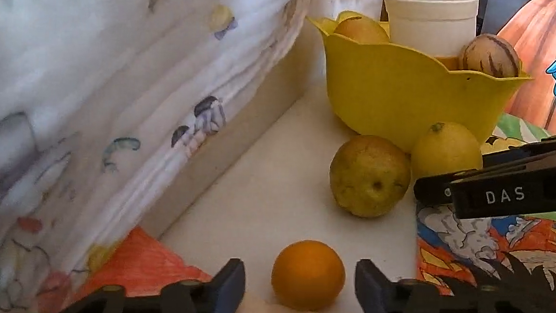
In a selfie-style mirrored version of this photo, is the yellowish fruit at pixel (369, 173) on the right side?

no

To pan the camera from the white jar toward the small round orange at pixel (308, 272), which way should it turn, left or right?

left

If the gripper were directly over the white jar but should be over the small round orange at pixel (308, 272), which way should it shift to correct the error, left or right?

left

